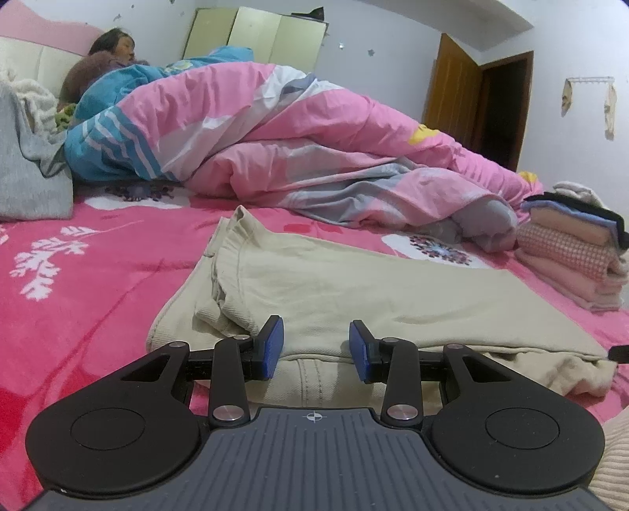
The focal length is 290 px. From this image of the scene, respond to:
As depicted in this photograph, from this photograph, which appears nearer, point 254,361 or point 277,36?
point 254,361

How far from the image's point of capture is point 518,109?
5.977 ft

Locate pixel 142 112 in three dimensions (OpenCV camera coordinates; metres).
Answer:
(-0.268, -0.227, 0.356)

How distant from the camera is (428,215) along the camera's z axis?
0.565 meters

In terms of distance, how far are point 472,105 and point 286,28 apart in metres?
1.874

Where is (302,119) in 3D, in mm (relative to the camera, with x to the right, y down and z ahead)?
(-23, -245, 479)

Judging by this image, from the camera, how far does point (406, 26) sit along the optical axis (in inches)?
81.64

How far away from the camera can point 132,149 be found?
1.234 feet

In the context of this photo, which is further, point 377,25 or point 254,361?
point 377,25

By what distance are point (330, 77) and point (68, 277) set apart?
8.805 feet

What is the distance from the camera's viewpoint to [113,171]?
39.3 centimetres

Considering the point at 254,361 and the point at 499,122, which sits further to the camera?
the point at 499,122

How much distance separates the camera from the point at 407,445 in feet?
0.165

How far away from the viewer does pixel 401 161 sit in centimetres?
59.5

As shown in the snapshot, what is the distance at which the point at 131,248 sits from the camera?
249mm

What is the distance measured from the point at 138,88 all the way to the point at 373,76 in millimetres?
2510

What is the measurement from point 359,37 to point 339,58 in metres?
0.308

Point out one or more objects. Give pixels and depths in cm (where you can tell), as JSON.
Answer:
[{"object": "pink floral bed sheet", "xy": [79, 283], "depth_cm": 16.8}, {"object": "beige cotton garment", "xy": [354, 291]}]
